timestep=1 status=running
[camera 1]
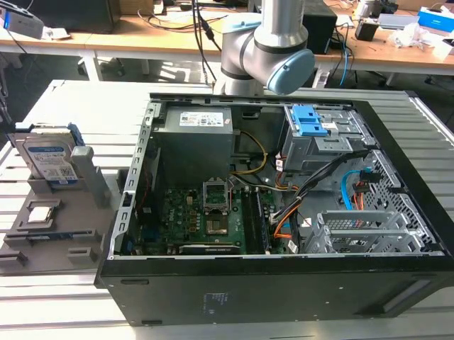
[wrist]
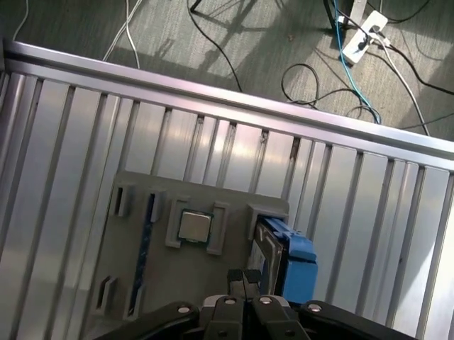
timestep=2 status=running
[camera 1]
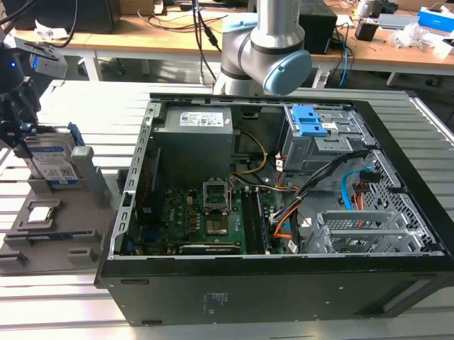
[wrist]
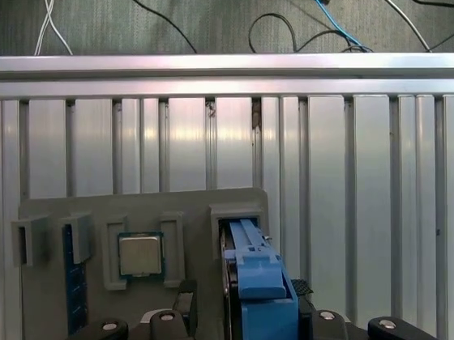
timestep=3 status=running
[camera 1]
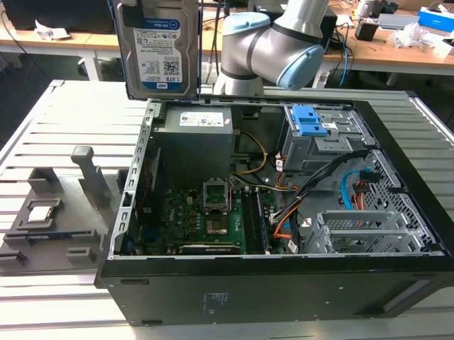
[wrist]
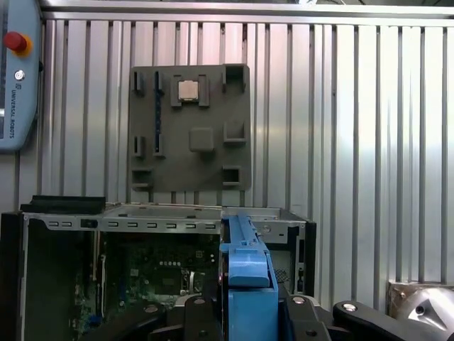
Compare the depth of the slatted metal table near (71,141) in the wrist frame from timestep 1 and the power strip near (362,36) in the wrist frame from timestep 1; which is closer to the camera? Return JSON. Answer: {"result": "slatted metal table"}
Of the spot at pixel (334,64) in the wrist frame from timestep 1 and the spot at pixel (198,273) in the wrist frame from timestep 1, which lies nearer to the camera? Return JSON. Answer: {"result": "spot at pixel (198,273) in the wrist frame from timestep 1"}
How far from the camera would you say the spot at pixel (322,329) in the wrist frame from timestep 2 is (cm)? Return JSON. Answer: {"result_cm": 10.0}
